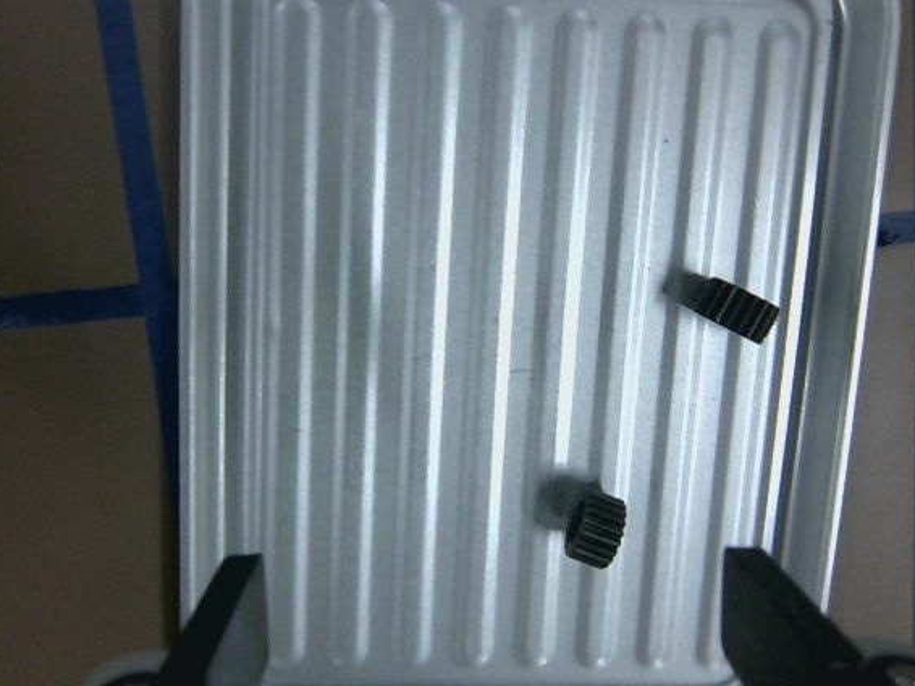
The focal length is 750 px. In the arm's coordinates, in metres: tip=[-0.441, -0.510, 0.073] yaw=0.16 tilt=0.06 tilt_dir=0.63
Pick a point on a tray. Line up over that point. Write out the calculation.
Tray: pixel (474, 128)
Spot straight below the gripper: (459, 460)
Gap right in the picture: about 0.006 m
Gap up in the picture: about 0.101 m
Picture right, in the arm's axes = (cos(yaw), sin(yaw)) = (cos(0.16), sin(0.16)) = (0.987, 0.159)
Picture up, in the arm's axes = (-sin(yaw), cos(yaw)) = (-0.159, 0.987)
Move = gap right * picture right + gap up * picture up = 0.006 * (0.987, 0.159) + 0.101 * (-0.159, 0.987) = (-0.010, 0.101) m
Goal = tip + move = (-0.441, -0.510) + (-0.010, 0.101) = (-0.451, -0.409) m
Distance to move = sqrt((-0.010)^2 + 0.101^2) = 0.101 m
Lined up to begin with (within 0.02 m)? 0.101 >= 0.02, so no
